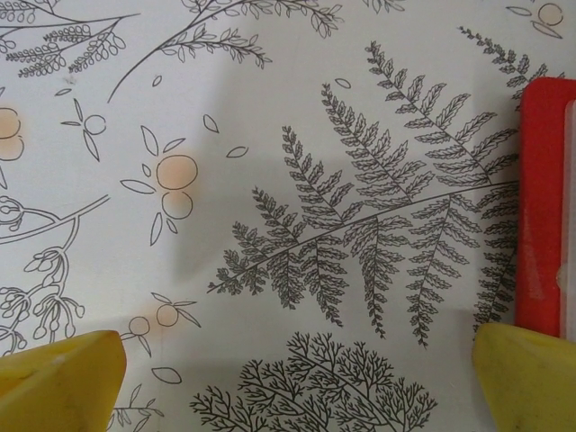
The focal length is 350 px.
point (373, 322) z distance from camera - 104 mm
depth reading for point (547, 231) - 93 mm
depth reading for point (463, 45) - 108 mm
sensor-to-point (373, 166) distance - 106 mm
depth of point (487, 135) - 106 mm
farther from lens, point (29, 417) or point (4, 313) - point (4, 313)
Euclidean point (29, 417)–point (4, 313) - 59 mm
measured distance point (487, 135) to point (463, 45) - 29 mm
